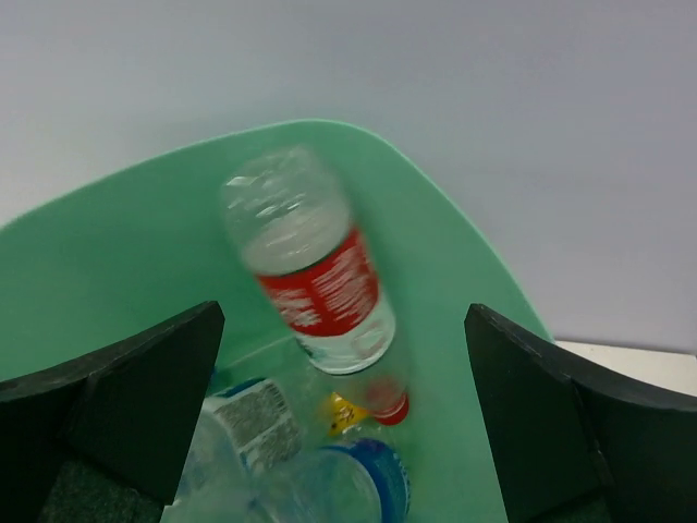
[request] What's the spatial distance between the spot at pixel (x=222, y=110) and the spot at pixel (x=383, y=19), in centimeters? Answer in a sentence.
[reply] The spot at pixel (x=222, y=110) and the spot at pixel (x=383, y=19) sit about 9.6 cm from each other.
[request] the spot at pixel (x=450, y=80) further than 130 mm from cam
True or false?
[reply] True.
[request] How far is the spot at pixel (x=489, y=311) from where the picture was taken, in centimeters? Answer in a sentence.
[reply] Seen from the camera, the spot at pixel (x=489, y=311) lies at a depth of 13.3 cm.
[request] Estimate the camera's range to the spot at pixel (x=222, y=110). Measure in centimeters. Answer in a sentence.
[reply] In this image, the depth of the spot at pixel (x=222, y=110) is roughly 22.1 cm.
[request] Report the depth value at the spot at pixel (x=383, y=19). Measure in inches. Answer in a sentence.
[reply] In this image, the depth of the spot at pixel (x=383, y=19) is roughly 6.8 in.
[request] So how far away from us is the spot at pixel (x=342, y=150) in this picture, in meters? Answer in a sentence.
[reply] The camera sees the spot at pixel (x=342, y=150) at a depth of 0.226 m.
